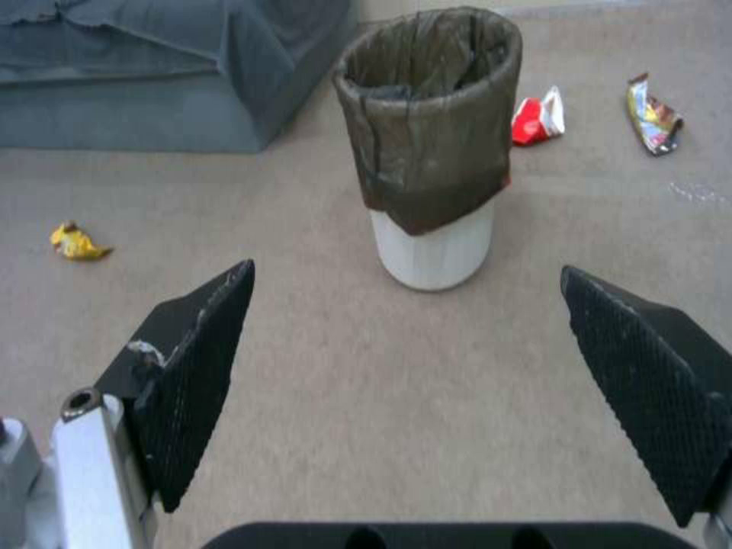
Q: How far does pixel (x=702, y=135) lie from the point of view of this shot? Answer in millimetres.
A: Estimated at 713 millimetres.
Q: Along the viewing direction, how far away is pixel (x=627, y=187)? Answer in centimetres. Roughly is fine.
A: That's 67 centimetres.
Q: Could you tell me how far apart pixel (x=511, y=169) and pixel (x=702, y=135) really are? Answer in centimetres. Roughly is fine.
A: It's about 35 centimetres.
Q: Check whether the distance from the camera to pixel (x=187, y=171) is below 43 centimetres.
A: no
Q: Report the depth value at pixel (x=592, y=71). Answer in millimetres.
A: Roughly 947 millimetres.
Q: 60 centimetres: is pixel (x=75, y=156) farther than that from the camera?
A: yes
